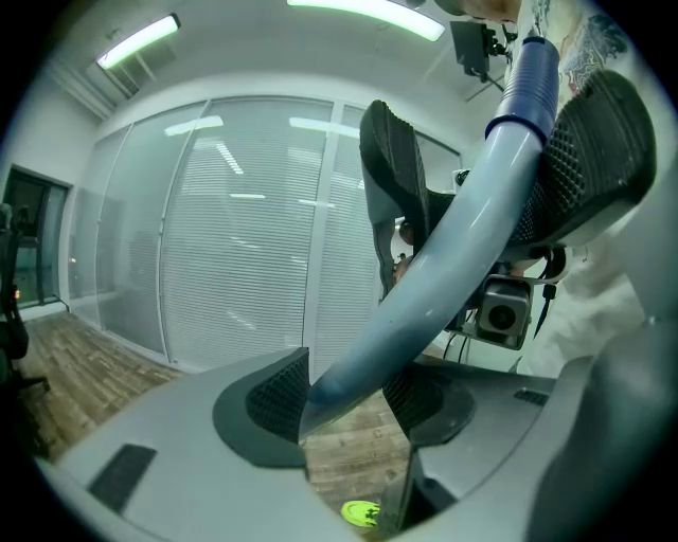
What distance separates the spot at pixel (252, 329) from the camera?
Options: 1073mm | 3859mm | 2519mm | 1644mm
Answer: 1073mm
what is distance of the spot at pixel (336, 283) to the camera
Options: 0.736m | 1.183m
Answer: 1.183m
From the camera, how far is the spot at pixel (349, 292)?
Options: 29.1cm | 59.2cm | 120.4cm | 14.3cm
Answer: 120.4cm
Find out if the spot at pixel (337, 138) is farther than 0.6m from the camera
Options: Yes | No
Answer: Yes
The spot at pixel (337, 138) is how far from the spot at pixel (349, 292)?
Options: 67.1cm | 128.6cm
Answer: 128.6cm
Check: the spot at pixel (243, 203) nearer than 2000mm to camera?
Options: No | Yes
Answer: Yes
